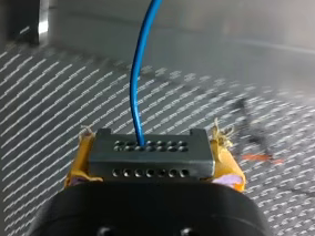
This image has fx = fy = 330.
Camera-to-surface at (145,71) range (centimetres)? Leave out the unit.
45.1

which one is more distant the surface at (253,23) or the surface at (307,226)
surface at (307,226)

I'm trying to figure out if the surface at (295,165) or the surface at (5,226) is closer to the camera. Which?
surface at (295,165)

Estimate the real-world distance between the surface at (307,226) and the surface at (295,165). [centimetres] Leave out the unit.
10.2

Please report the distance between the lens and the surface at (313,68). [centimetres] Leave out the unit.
41.5

